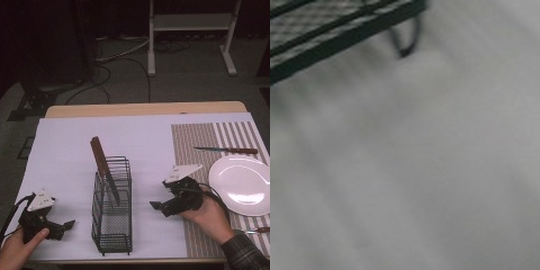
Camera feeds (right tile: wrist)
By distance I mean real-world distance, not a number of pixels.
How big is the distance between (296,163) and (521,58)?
0.098 metres

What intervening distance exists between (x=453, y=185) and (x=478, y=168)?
11 mm

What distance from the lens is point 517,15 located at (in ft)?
0.677

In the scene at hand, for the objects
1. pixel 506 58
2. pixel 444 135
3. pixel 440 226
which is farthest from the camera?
pixel 506 58

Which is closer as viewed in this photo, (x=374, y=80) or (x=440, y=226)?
(x=440, y=226)

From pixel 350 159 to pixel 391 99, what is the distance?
30 mm

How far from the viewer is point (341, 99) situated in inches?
7.10

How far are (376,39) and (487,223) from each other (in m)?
0.092

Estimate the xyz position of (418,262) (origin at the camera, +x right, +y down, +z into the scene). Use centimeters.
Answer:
(0.4, 4.0, 14.3)

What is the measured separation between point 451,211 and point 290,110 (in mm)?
72

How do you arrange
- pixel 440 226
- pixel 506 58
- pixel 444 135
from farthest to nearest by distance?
pixel 506 58, pixel 444 135, pixel 440 226

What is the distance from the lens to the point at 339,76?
187 millimetres

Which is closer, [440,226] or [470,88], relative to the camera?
[440,226]

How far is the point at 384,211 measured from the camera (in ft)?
0.503

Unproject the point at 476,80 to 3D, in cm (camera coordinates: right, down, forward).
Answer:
(2.7, -2.1, 18.6)

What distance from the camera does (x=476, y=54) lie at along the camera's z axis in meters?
0.194

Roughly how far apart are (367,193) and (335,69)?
0.058 meters

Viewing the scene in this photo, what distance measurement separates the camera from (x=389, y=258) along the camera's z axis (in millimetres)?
144

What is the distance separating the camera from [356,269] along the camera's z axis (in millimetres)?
142

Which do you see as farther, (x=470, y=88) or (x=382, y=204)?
(x=470, y=88)

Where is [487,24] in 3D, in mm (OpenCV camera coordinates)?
(34, -46, 203)

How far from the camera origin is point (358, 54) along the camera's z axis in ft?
0.635

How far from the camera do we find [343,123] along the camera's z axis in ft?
0.570
